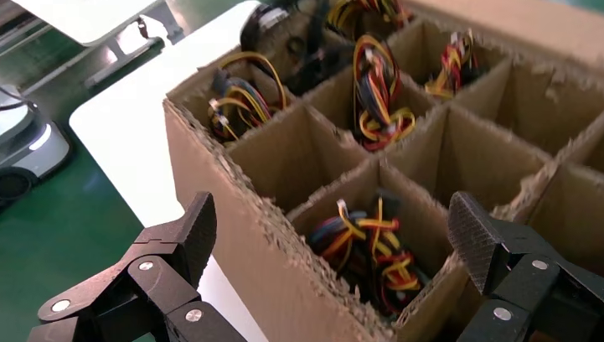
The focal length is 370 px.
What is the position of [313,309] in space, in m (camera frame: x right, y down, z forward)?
(0.008, 0.088, 0.229)

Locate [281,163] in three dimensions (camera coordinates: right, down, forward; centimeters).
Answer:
(-2.0, -0.7, 35.0)

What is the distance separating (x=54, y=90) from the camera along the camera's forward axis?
7.375 feet

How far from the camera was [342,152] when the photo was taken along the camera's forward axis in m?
0.314

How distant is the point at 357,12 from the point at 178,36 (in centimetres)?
114.3

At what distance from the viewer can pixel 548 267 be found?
0.097 m

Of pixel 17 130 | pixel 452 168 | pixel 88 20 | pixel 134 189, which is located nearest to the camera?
pixel 452 168

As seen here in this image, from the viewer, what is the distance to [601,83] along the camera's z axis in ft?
0.877

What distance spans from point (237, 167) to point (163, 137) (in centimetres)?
51.6

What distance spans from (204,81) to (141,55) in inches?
87.24

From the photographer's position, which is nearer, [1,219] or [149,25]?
[1,219]

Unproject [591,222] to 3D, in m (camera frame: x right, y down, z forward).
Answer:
(0.206, 0.037, 0.253)

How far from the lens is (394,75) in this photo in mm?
311

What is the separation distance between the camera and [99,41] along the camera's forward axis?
1.089 m

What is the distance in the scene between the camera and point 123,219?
5.052 feet

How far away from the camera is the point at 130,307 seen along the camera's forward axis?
3.80 inches

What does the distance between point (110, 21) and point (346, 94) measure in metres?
1.064

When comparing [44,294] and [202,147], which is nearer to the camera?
[202,147]

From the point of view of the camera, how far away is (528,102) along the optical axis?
0.320 metres

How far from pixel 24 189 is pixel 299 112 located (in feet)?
6.004

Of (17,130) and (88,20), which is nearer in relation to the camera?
(88,20)

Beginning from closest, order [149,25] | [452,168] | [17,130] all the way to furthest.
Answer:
1. [452,168]
2. [17,130]
3. [149,25]

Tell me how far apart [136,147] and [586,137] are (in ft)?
2.434
